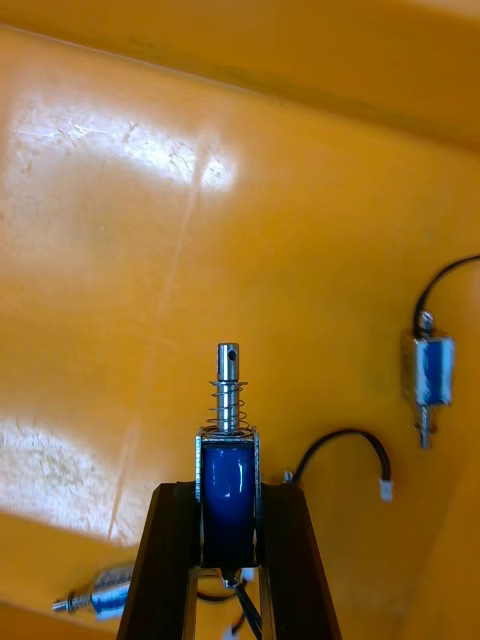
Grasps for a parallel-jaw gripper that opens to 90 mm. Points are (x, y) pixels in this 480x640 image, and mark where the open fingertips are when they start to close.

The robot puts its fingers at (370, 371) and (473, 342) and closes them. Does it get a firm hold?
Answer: Yes

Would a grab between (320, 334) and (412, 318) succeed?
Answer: No

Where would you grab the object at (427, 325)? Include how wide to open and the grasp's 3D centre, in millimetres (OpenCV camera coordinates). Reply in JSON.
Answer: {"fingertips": [[376, 381], [467, 372]], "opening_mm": 38, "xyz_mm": [81, 28, 166]}

